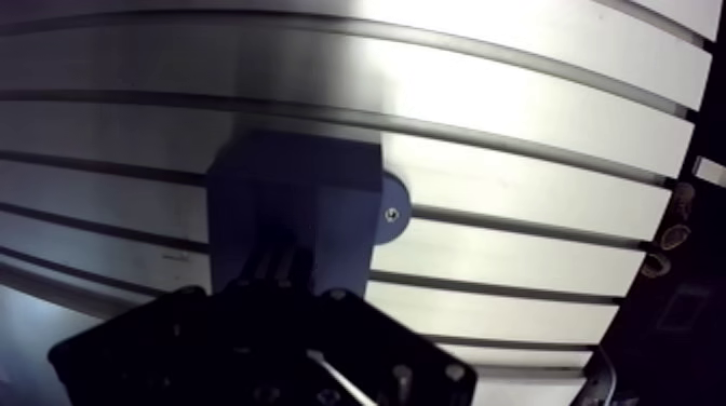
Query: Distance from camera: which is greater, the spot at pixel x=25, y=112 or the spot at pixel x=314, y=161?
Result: the spot at pixel x=25, y=112
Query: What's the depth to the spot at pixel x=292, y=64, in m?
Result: approx. 0.209 m
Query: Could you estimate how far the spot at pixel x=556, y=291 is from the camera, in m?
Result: approx. 0.272 m
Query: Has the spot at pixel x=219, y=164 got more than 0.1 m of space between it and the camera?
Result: yes
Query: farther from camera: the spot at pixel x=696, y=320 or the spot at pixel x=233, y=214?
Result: the spot at pixel x=696, y=320
